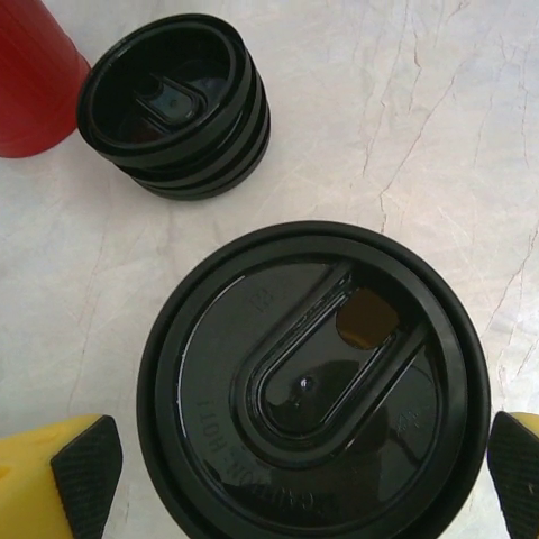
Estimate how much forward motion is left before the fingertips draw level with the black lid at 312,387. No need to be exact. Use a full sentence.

Ignoring sideways offset, the black lid at 312,387 is ahead of the fingertips along the approach axis by 2 cm.

